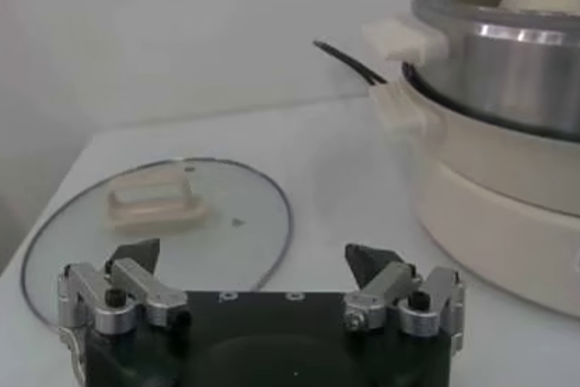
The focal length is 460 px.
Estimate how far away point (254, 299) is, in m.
0.166
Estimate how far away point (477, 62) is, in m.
0.292
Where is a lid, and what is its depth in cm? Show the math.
Location: (201, 202)
Endpoints: (24, 258), (291, 210)
Apparent span = √((291 - 24)² + (258 - 210)²) = 271 px
True span ≈ 28.4 cm
Depth = focal length · true span / apparent span = 460 · 28.4 / 271 = 48.2 cm
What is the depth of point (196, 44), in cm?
66.7
